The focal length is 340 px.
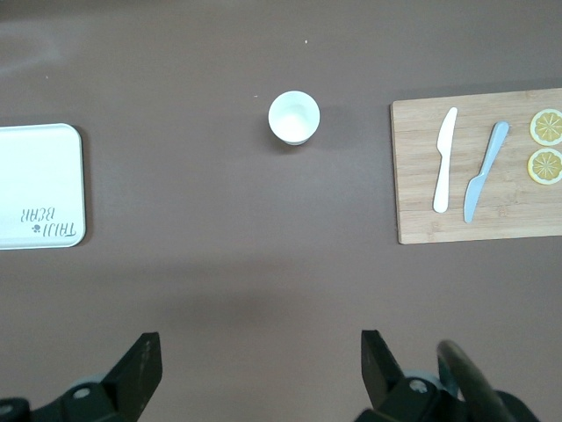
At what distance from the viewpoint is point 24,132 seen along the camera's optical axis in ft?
1.989

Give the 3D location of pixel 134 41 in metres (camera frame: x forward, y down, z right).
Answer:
(0.599, -0.303, -0.264)

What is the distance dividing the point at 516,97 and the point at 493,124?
0.058 m

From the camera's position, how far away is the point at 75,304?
61.4cm

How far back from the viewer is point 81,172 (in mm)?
604

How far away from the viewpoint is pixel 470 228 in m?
0.558

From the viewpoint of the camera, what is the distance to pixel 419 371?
1.901 feet

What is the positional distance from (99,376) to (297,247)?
1.418 feet

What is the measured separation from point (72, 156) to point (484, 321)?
774mm

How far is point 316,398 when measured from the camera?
0.592 meters

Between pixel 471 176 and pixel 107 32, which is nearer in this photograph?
pixel 471 176

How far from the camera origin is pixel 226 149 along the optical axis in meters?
0.594

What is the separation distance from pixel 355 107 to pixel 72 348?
66.6 cm

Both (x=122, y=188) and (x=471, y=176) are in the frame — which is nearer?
(x=471, y=176)

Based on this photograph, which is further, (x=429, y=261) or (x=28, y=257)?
(x=28, y=257)

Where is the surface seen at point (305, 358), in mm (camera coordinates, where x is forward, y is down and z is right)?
(592, 255, 38)

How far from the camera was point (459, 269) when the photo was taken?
0.573 m
